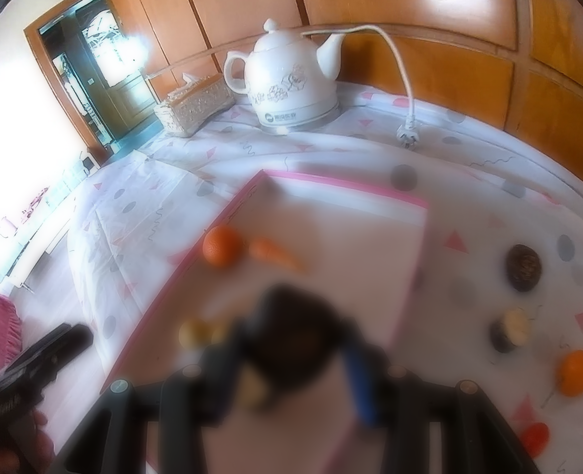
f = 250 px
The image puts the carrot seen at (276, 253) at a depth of twenty-two centimetres.
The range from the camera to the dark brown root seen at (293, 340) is ten centimetres.
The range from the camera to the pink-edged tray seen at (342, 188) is twenty-four centimetres.
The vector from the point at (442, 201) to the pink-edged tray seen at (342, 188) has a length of eleven centimetres.
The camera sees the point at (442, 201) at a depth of twenty-three centimetres.
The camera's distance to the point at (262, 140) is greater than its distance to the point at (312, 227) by fourteen centimetres.
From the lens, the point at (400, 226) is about twenty-two centimetres away.
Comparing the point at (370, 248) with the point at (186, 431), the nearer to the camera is the point at (186, 431).
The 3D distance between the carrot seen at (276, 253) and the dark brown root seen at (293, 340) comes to twelve centimetres.
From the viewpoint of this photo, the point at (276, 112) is thirty-seven centimetres away.
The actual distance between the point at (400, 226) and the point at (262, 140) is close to twenty-six centimetres.
